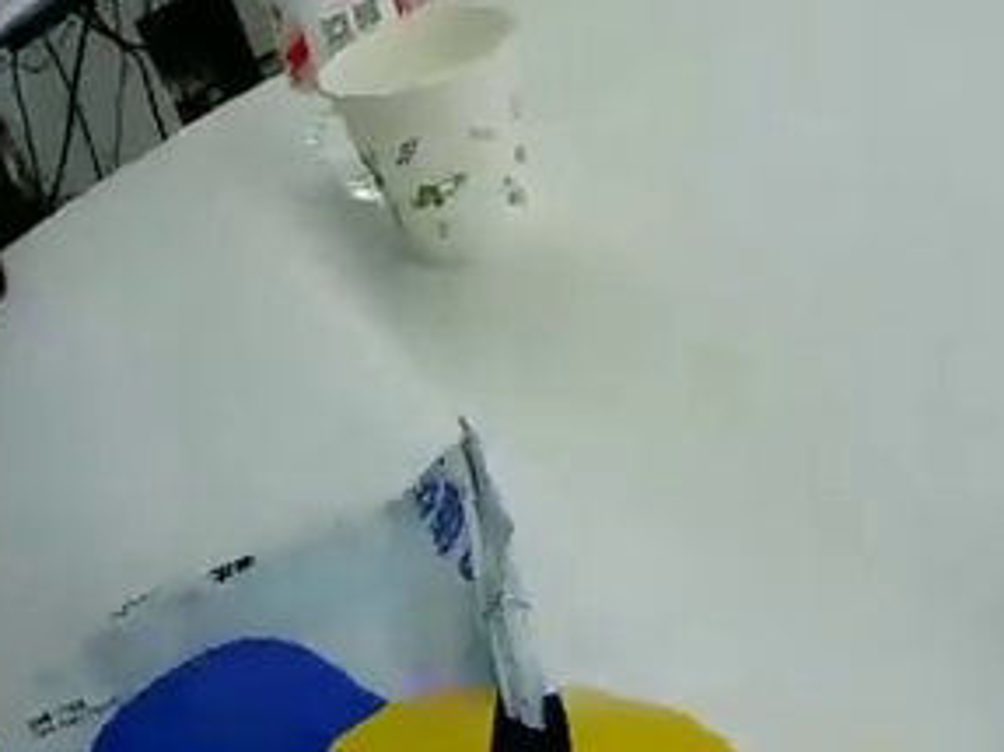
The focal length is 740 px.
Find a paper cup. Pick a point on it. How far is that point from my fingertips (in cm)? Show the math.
Where the fingertips would meet: at (587, 679), depth ~ 12.8 cm
Paper cup: at (435, 127), depth ~ 22.7 cm
Ahead = object depth - fingertip depth = 22.7 - 12.8 = 9.9 cm
Right of the fingertips ~ -4.0 cm
Down from the fingertips ~ -13.5 cm
Straight-line distance = sqrt(ahead**2 + right**2 + down**2) = sqrt(9.9**2 + (-4.0)**2 + (-13.5)**2) = 17.2 cm
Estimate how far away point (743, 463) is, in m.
0.191
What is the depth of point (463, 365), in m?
0.238
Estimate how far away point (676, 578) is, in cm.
17.4
